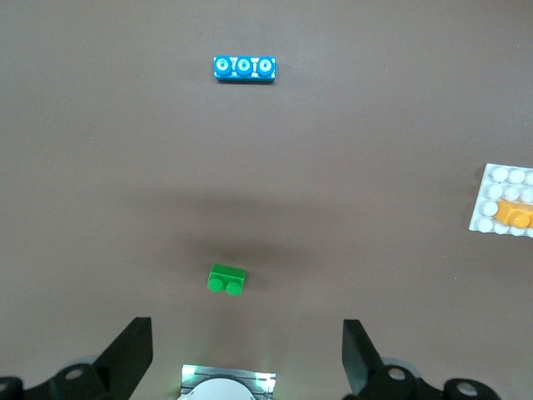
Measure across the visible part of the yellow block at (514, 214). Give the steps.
True size ≈ 3.9 cm
Edge pixels: (512, 225), (516, 204)
Apparent size = √((516 − 512)² + (225 − 204)²) = 21 px
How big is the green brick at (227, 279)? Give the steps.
True size ≈ 6.3 cm
Edge pixels: (209, 276), (243, 283)
Apparent size = √((243 − 209)² + (283 − 276)²) = 35 px
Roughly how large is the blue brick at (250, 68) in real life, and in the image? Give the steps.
True size ≈ 9.3 cm
Edge pixels: (213, 68), (275, 69)
Apparent size = √((275 − 213)² + (69 − 68)²) = 62 px
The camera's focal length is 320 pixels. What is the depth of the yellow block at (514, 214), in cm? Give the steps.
Depth = focal length × true size ÷ apparent size = 320 × 3.9 ÷ 21 = 59.4 cm
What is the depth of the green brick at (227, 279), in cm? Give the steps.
Depth = focal length × true size ÷ apparent size = 320 × 6.3 ÷ 35 = 57.6 cm
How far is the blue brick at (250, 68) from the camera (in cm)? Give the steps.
Depth = focal length × true size ÷ apparent size = 320 × 9.3 ÷ 62 = 48.0 cm
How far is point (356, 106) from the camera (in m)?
0.55
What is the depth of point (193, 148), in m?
0.56
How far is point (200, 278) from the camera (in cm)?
62.3
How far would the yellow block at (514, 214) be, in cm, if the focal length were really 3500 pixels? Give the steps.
Depth = focal length × true size ÷ apparent size = 3500 × 3.9 ÷ 21 = 650.0 cm
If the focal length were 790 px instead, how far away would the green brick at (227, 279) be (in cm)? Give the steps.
Depth = focal length × true size ÷ apparent size = 790 × 6.3 ÷ 35 = 142.2 cm
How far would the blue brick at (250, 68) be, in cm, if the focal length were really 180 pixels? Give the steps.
Depth = focal length × true size ÷ apparent size = 180 × 9.3 ÷ 62 = 27.0 cm
